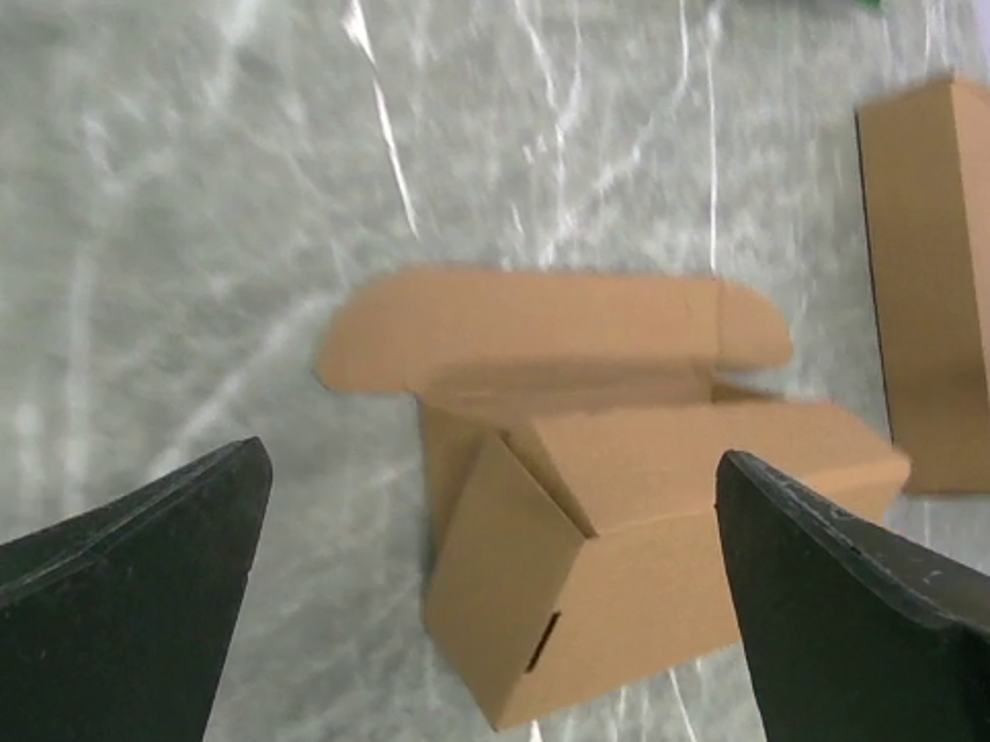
The lateral offset of the cardboard box at pixel column 980, row 290 from the gripper fingertips is 279 millimeters to the right.
Seen from the camera, the cardboard box at pixel column 980, row 290 lies at a depth of 478 millimeters.
